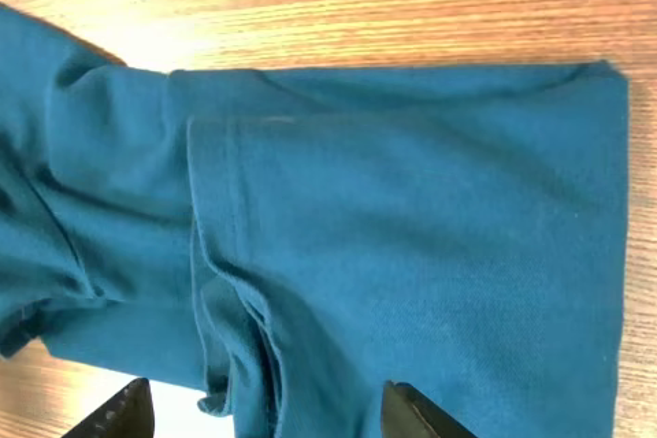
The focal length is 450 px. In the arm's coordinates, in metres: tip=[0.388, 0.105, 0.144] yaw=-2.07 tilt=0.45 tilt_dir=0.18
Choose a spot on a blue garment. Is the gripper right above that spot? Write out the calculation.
Blue garment: pixel (277, 238)
Spot straight below the gripper: (348, 297)
Gap right in the picture ≈ -0.032 m
Gap up in the picture ≈ 0.026 m
Picture right, in the arm's axes = (cos(yaw), sin(yaw)) = (cos(-2.07), sin(-2.07)) = (-0.479, -0.878)
Picture up, in the arm's axes = (-sin(yaw), cos(yaw)) = (0.878, -0.479)
Move = gap right · picture right + gap up · picture up = -0.032 · (-0.479, -0.878) + 0.026 · (0.878, -0.479) = (0.038, 0.016) m
Target = tip + move = (0.388, 0.105) + (0.038, 0.016) = (0.426, 0.121) m
Distance to move = √(0.038² + 0.016²) = 0.041 m
Lined up (within 0.02 m)? 0.041 ≥ 0.02, so no
